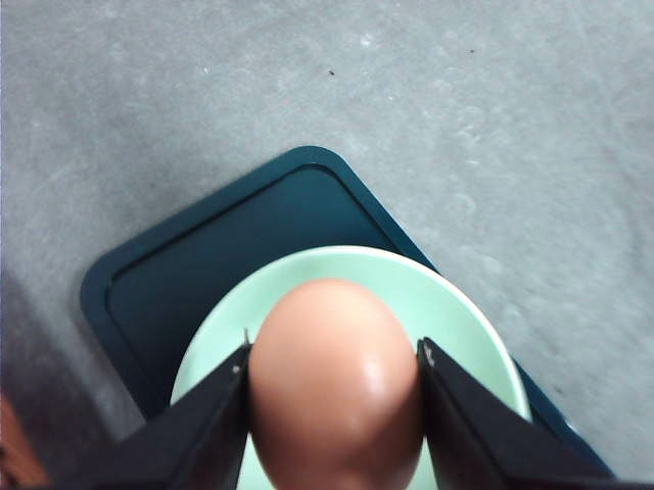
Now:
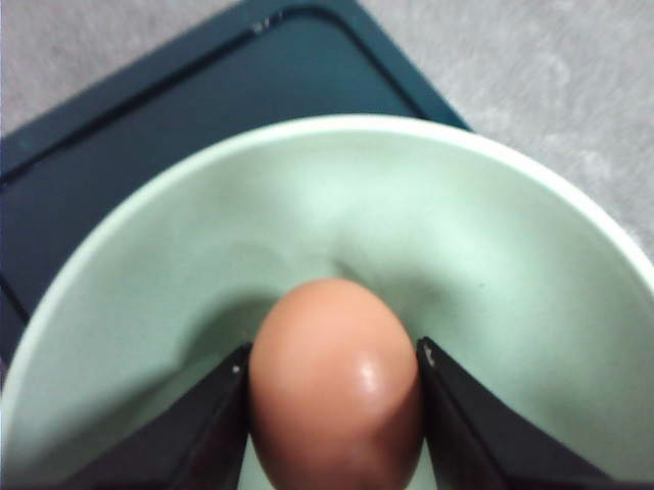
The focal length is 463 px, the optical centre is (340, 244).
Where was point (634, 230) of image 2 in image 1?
[516, 309]
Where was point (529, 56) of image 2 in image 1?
[450, 195]
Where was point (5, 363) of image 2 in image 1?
[121, 384]
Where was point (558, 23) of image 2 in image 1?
[469, 175]
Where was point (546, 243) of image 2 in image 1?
[442, 314]
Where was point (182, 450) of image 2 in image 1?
on the gripper
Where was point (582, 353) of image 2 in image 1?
hidden
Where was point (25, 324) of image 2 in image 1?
[134, 359]
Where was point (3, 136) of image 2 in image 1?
[119, 240]
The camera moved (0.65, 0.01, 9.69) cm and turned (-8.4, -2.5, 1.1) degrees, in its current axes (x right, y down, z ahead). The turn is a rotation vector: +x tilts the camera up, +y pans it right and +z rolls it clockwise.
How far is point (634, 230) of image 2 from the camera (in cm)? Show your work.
Match in image 1: (516, 309)
Lens distortion: small
With the camera's turn undone = (516, 309) rotated by (8.4, 2.5, -1.1) degrees = (538, 238)
Disparity in x = 538 - 634 = -96 px
Pixels from centre = 538 - 340 = 198 px
Depth = (focal length * move right - pixels from centre * move ahead) / disparity = (463 * 0.65 - 198 * 9.69) / (-96) = (300.95 - 1918.62) / (-96) = -1617.67 / (-96) = 16.9 cm
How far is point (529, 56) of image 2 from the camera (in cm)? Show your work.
Match in image 1: (450, 195)
Lens distortion: small
With the camera's turn undone = (450, 195) rotated by (8.4, 2.5, -1.1) degrees = (473, 121)
Disparity in y = 121 - 56 = 65 px
Pixels from centre = 121 - 244 = -123 px
Depth = (focal length * move down - pixels from centre * move ahead) / disparity = (463 * 0.01 - (-123) * 9.69) / 65 = (4.63 - (-1191.87)) / 65 = 1196.5 / 65 = 18.4 cm
